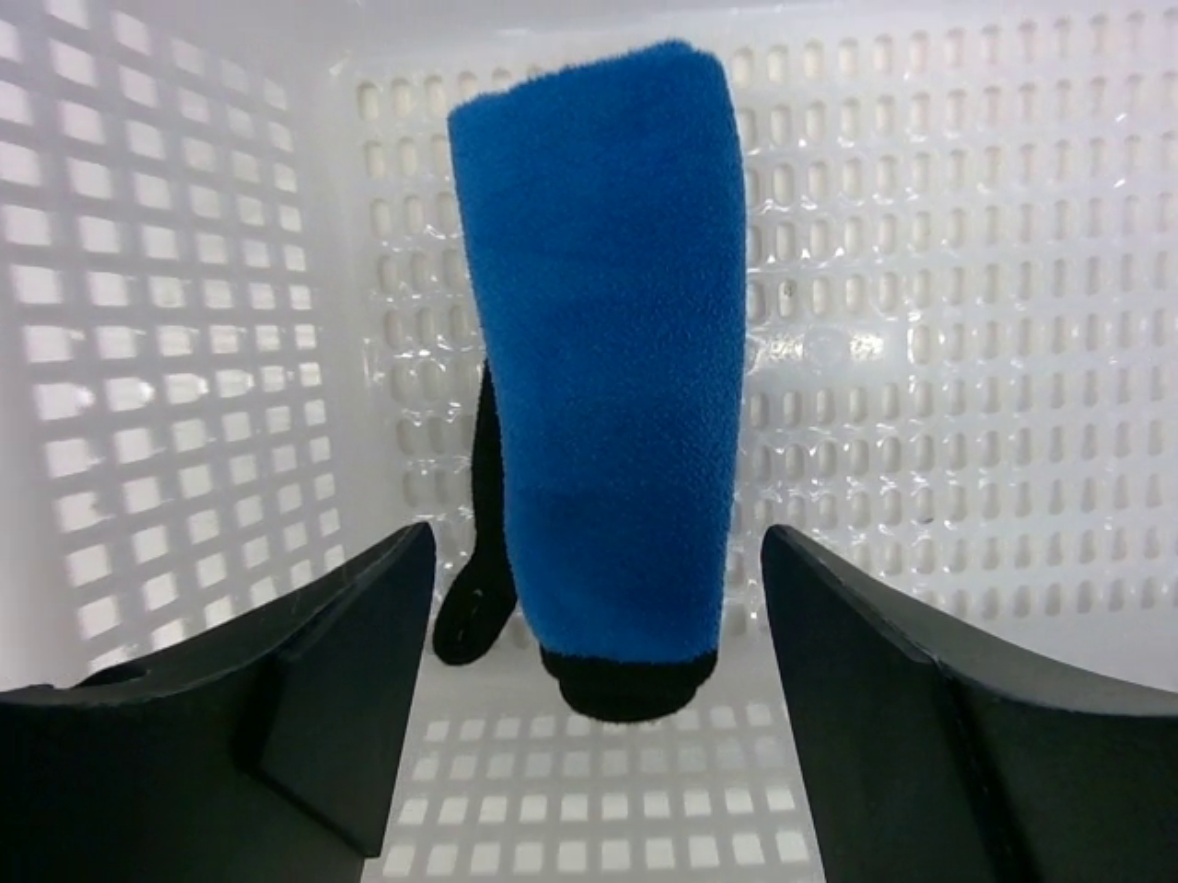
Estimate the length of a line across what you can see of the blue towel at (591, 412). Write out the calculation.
Real span: about 15.4 cm
Opposite edges: (584, 714), (600, 61)
Span in the image = sqrt((600 - 584)^2 + (714 - 61)^2) = 653 px
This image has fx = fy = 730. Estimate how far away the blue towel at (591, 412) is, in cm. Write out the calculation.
Depth = focal length * real span / span in the image = 730 * 15.4 / 653 = 17.2 cm
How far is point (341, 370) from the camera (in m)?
0.211
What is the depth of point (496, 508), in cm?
20.4
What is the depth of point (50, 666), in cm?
13.0
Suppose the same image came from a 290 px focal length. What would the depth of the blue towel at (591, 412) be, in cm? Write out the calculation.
Depth = focal length * real span / span in the image = 290 * 15.4 / 653 = 6.8 cm
